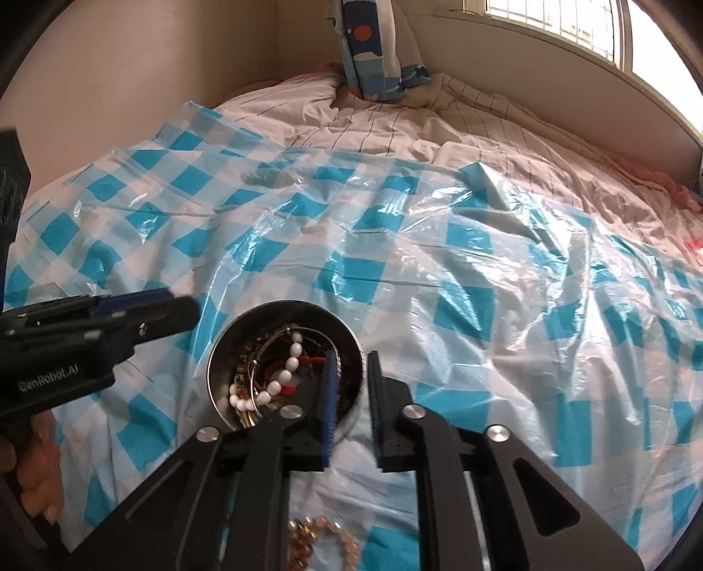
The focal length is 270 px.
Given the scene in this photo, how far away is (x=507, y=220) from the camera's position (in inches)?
12.72

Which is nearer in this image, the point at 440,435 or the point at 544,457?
the point at 440,435

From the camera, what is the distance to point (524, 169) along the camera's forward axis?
0.41m

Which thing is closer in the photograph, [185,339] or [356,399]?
[356,399]

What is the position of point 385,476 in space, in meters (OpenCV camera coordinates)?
(0.021, 0.114, 0.141)

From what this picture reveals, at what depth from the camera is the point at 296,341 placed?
0.591ft

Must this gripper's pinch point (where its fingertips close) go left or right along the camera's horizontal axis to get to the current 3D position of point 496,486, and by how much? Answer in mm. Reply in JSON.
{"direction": "right", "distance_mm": 35}

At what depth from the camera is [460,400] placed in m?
0.17

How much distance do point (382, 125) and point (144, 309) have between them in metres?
0.66

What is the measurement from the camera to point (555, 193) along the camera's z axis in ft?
1.28

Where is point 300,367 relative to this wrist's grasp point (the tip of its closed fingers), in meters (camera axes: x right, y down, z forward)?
(-0.036, 0.012, 0.045)

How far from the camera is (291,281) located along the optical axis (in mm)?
246

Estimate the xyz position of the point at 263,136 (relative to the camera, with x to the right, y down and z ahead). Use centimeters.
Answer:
(-18.7, -32.9, 47.2)

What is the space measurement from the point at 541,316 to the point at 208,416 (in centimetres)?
30.0

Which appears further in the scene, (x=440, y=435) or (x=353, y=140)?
(x=353, y=140)

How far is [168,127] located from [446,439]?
65.8 cm

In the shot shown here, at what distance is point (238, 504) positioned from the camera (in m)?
0.04

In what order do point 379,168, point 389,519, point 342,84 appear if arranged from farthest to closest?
point 342,84 → point 379,168 → point 389,519

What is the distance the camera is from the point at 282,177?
1.314 feet

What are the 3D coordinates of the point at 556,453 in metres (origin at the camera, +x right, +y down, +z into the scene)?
(0.138, 0.107, 0.120)

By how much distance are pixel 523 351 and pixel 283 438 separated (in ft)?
0.67

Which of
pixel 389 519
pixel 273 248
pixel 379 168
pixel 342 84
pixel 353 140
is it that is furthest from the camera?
pixel 342 84

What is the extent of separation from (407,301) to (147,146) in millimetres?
536

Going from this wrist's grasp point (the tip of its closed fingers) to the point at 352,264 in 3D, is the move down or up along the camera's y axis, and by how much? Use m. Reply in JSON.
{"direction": "up", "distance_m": 0.066}

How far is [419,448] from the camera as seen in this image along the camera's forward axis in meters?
0.07

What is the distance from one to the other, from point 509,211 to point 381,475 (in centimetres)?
36.8

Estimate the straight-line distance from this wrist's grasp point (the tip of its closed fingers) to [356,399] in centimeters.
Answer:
2.3
